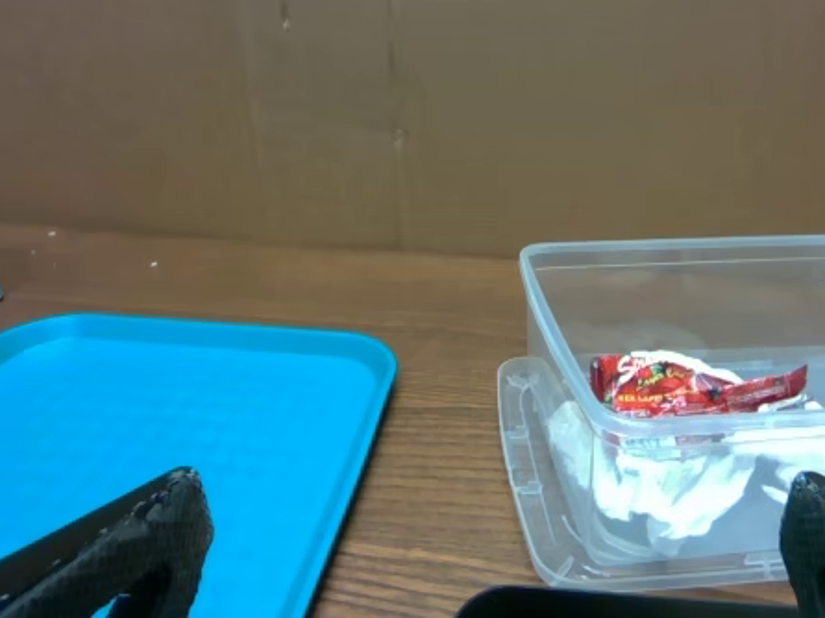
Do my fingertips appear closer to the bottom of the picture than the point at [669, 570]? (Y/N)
N.
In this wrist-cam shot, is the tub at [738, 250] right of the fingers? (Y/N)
Y
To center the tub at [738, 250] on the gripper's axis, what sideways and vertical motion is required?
You'd move 16.9 cm to the right and 8.1 cm down.
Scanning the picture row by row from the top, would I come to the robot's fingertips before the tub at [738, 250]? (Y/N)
N.
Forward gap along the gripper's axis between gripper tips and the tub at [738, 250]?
Estimated 31.7 cm.
